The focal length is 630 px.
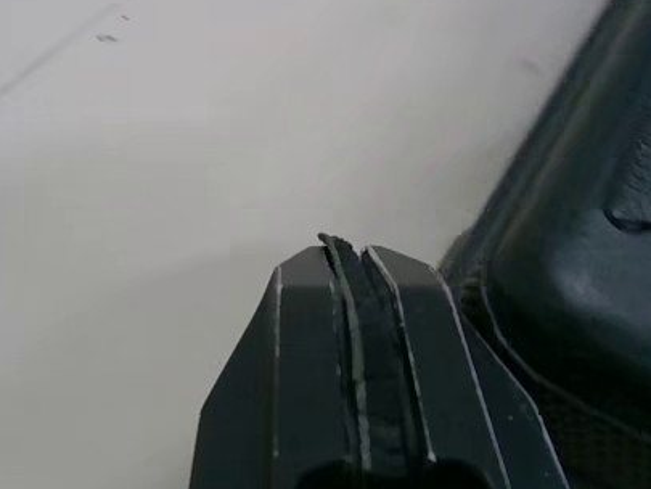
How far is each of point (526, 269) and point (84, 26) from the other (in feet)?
0.53

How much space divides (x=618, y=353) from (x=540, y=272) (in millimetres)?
13

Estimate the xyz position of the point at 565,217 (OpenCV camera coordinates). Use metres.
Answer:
(0.032, -0.003, 0.083)

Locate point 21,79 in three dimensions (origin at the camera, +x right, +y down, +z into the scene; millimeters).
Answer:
(-82, -44, 174)

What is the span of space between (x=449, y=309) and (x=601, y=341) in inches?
0.75

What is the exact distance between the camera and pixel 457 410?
5.9 centimetres

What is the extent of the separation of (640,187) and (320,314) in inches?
1.97

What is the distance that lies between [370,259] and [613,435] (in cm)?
3.6

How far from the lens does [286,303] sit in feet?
0.23

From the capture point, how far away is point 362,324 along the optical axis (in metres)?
0.07

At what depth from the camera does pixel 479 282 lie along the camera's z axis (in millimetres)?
83

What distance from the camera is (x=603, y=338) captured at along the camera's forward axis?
7.2cm

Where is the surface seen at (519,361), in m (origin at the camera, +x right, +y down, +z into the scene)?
(0.024, 0.015, 0.078)

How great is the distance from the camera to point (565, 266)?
78 millimetres

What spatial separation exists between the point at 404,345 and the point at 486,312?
0.02 metres

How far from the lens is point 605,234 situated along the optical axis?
0.267 feet

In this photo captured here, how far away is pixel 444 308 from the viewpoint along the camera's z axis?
0.230ft

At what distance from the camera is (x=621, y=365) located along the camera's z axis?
71mm
